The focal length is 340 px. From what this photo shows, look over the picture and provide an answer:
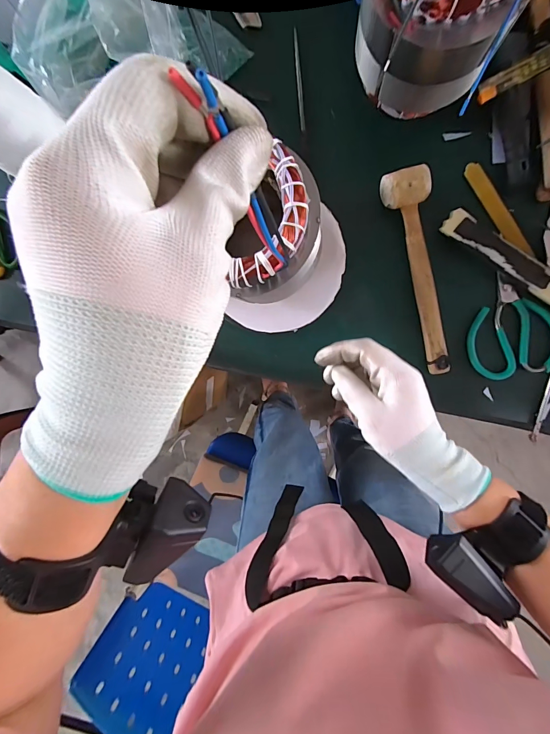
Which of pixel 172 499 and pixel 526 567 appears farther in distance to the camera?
pixel 526 567

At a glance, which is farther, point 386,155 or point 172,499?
point 386,155

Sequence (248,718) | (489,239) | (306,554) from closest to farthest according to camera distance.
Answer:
(248,718), (306,554), (489,239)

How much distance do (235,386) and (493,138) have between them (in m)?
1.065

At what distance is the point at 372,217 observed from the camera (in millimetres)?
462

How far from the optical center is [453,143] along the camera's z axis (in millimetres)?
453

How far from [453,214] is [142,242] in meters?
0.440

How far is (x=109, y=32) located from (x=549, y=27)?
51.5cm

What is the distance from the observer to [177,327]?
0.117 meters

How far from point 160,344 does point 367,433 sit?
9.01 inches

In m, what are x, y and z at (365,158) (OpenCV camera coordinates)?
(0.123, -0.282, 0.465)

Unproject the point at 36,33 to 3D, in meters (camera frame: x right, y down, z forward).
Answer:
(-0.284, -0.397, 0.409)

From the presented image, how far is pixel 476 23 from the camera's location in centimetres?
32.2

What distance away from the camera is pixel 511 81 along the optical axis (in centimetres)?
40.8

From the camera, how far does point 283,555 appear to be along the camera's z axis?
15.57 inches

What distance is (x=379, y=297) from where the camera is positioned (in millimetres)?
471

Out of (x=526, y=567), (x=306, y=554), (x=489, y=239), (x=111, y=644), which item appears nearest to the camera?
(x=526, y=567)

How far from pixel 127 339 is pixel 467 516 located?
29.4 centimetres

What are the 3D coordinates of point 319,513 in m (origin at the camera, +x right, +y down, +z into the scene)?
(0.060, 0.197, 0.462)

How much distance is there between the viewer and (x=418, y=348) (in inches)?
18.58

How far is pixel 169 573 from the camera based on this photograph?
924mm

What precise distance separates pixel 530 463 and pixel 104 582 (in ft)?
5.790

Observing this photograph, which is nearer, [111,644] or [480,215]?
[480,215]
